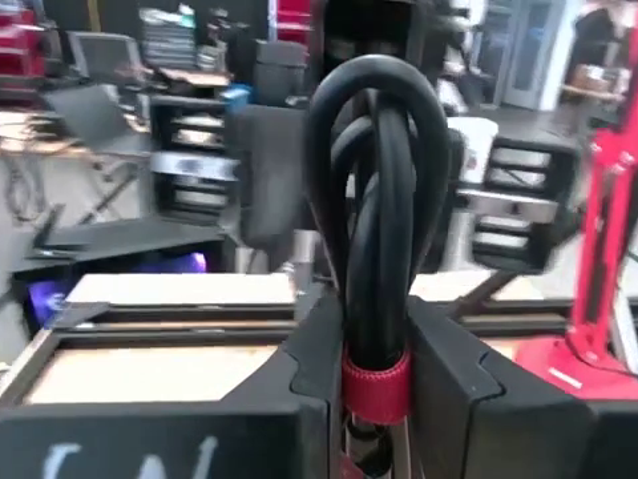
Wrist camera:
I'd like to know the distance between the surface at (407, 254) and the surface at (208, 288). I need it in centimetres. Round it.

65 centimetres

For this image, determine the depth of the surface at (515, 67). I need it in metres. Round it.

4.84 metres

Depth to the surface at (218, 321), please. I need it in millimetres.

611 millimetres

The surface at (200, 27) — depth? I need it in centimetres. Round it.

446 centimetres

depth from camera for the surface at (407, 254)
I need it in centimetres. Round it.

8 centimetres

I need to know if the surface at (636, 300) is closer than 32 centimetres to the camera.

nope

